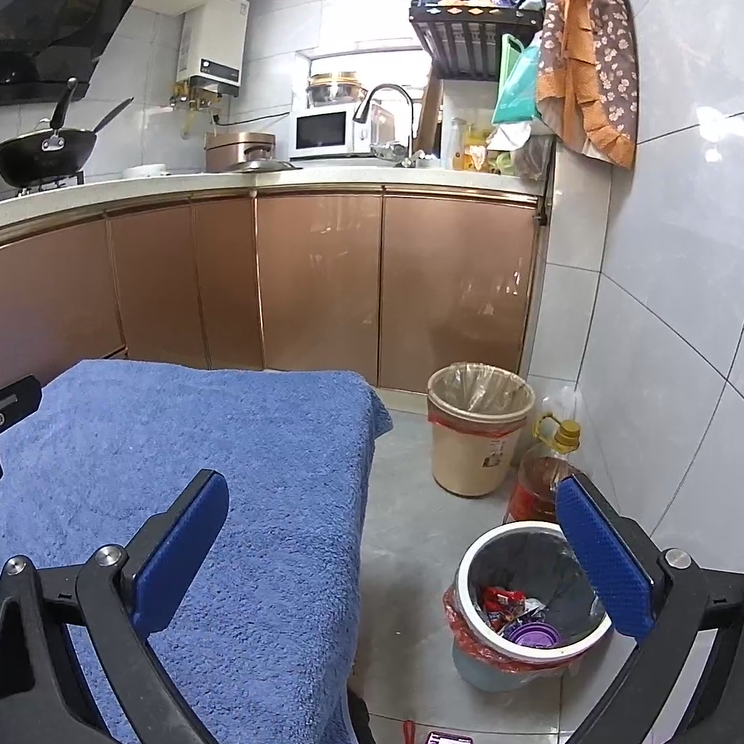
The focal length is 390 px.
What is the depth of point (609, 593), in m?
0.067
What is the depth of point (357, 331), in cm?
126.8
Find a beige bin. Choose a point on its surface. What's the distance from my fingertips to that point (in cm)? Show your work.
Where the fingertips would meet: at (396, 468), depth ≈ 12.9 cm
Beige bin: at (479, 394), depth ≈ 105.3 cm
Forward = object depth - fingertip depth = 105.3 - 12.9 = 92.4 cm
Right of the fingertips ≈ 23.8 cm
Down from the fingertips ≈ 5.5 cm
Straight-line distance = √(forward² + right² + down²) = √(92.4² + 23.8² + 5.5²) = 95.6 cm
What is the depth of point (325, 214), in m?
1.131
